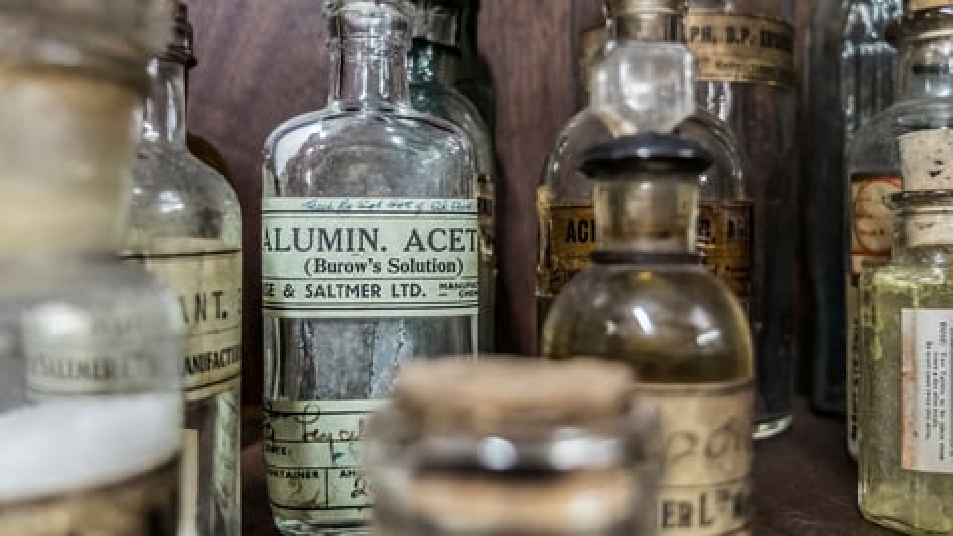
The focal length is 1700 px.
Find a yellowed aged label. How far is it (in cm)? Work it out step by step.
Position in the image: (207, 316)
Endpoints: (197, 253), (219, 392)
Size in the image = sqrt((219 - 197)^2 + (392 - 253)^2) = 141 px
Actual size: about 3.5 cm
Distance from the camera = focal length * actual size / size in the image = 1700 * 3.5 / 141 = 42.2 cm
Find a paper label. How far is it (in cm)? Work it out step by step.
Position in the image: (370, 257)
Endpoints: (263, 257), (477, 257)
Size in the image = 477 - 263 = 214 px
Actual size: about 5.8 cm
Distance from the camera = focal length * actual size / size in the image = 1700 * 5.8 / 214 = 46.1 cm
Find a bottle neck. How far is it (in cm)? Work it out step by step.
Position in the image: (646, 215)
Endpoints: (596, 217), (695, 213)
Size in the image = sqrt((695 - 596)^2 + (217 - 213)^2) = 99 px
Actual size: about 2.2 cm
Distance from the camera = focal length * actual size / size in the image = 1700 * 2.2 / 99 = 37.8 cm
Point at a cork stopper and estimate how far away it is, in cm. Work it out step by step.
Position in the image: (513, 394)
Endpoints: (394, 396), (632, 392)
Size in the image = sqrt((632 - 394)^2 + (396 - 392)^2) = 238 px
Actual size: about 4.6 cm
Distance from the camera = focal length * actual size / size in the image = 1700 * 4.6 / 238 = 32.9 cm
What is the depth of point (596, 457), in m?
0.32
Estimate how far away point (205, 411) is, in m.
0.43
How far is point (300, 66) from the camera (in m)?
0.62
